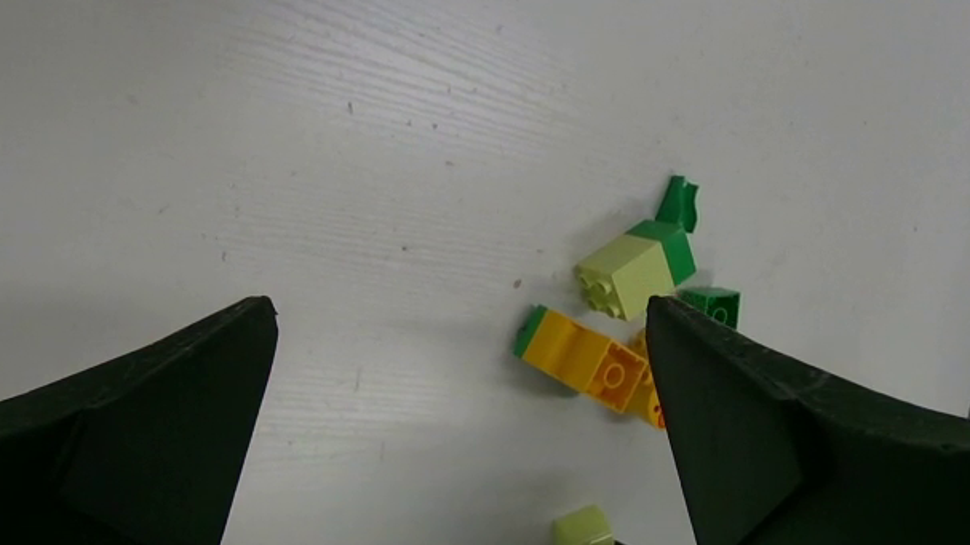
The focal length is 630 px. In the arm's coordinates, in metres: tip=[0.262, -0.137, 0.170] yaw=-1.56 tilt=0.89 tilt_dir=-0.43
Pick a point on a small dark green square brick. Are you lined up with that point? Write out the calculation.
Small dark green square brick: at (719, 304)
Going straight down, the gripper lands at: (306, 244)
Offset right in the picture ≈ 0.257 m
Offset up in the picture ≈ -0.052 m
Picture right, in the arm's axes = (cos(yaw), sin(yaw)) = (cos(-1.56), sin(-1.56)) = (0.011, -1.000)
Picture up, in the arm's axes = (-sin(yaw), cos(yaw)) = (1.000, 0.011)
Move = offset right × picture right + offset up × picture up = 0.257 × (0.011, -1.000) + (-0.052) × (1.000, 0.011) = (-0.049, -0.258) m
Target = tip + move = (0.262, -0.137) + (-0.049, -0.258) = (0.213, -0.395) m
Length of the move = √((-0.049)² + (-0.258)²) = 0.263 m
Lined up (within 0.02 m)? 0.263 ≥ 0.02, so no
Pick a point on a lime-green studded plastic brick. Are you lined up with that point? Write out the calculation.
Lime-green studded plastic brick: at (584, 541)
Going straight down, the gripper lands at: (306, 244)
Offset right in the picture ≈ 0.159 m
Offset up in the picture ≈ -0.191 m
Picture right, in the arm's axes = (cos(yaw), sin(yaw)) = (cos(-1.56), sin(-1.56)) = (0.011, -1.000)
Picture up, in the arm's axes = (-sin(yaw), cos(yaw)) = (1.000, 0.011)
Move = offset right × picture right + offset up × picture up = 0.159 × (0.011, -1.000) + (-0.191) × (1.000, 0.011) = (-0.189, -0.161) m
Target = tip + move = (0.262, -0.137) + (-0.189, -0.161) = (0.073, -0.298) m
Length of the move = √((-0.189)² + (-0.161)²) = 0.248 m
Lined up (within 0.02 m)? 0.248 ≥ 0.02, so no
